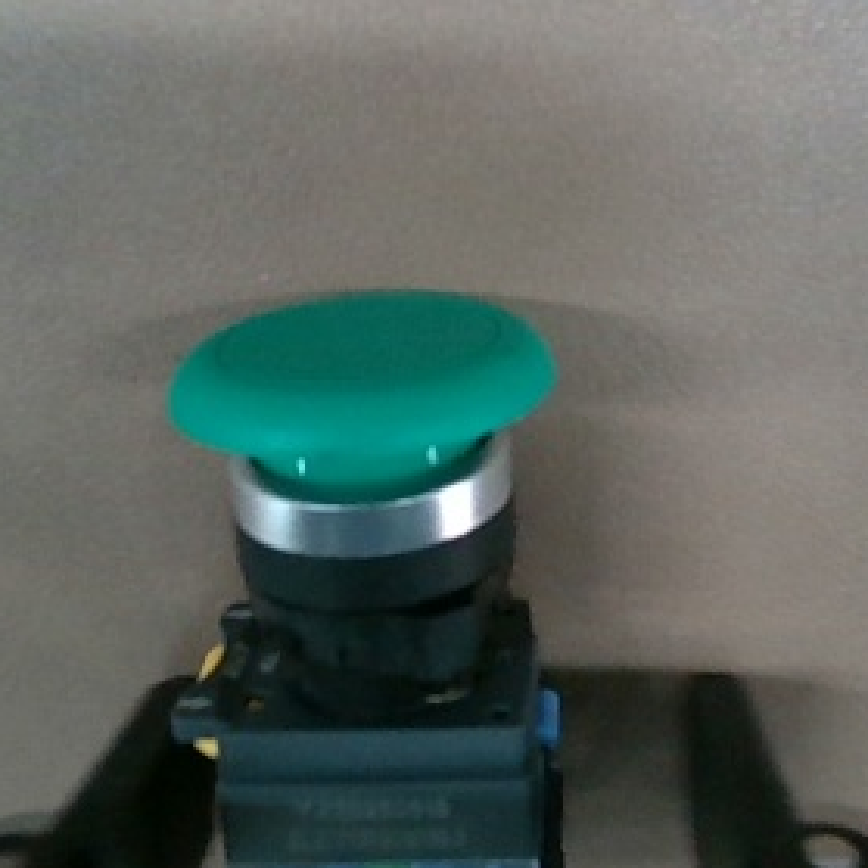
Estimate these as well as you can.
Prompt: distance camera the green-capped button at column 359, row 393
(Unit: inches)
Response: 5 in

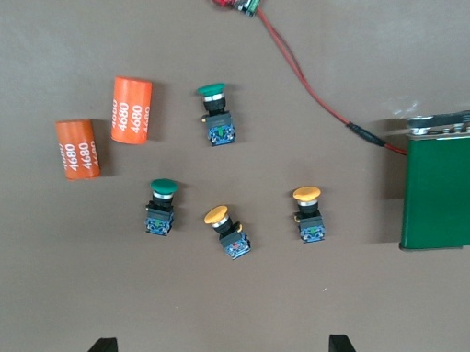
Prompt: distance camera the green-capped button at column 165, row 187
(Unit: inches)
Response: 20 in

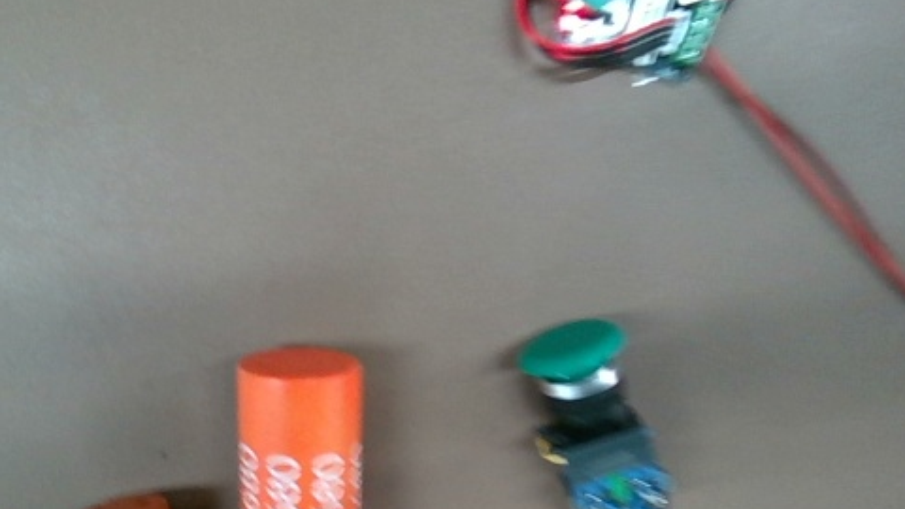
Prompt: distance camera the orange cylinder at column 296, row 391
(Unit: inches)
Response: 10 in

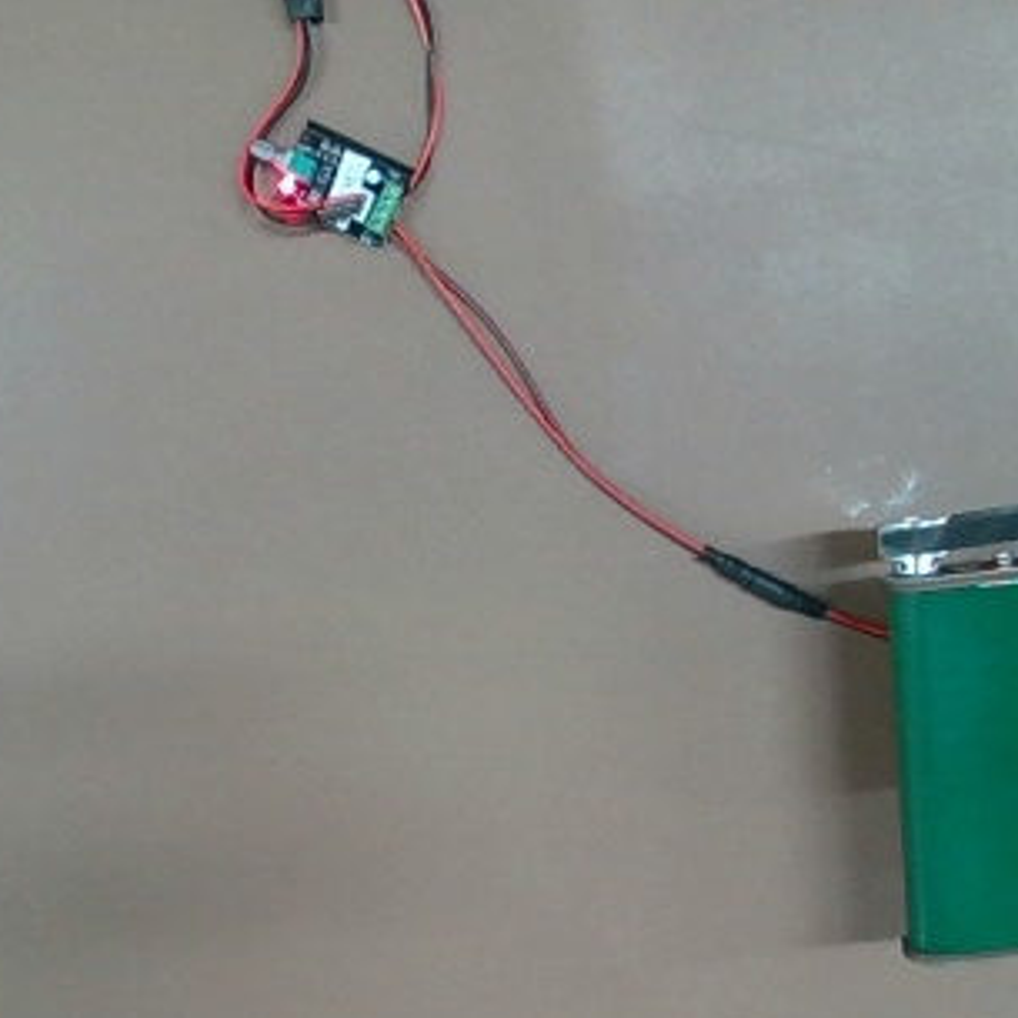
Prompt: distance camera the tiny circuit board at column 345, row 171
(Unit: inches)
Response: 21 in

